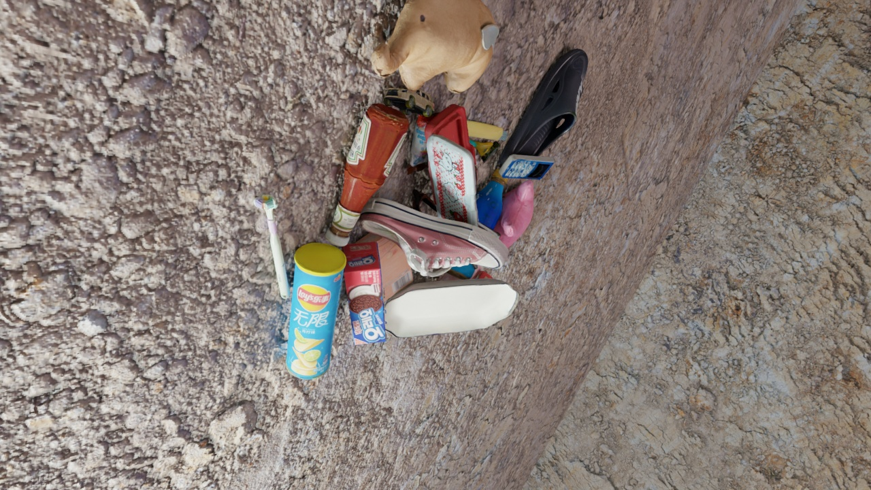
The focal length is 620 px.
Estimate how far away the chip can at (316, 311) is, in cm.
92.0
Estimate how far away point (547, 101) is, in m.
1.148
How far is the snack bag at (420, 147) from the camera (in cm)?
94.7
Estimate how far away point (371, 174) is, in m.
0.829
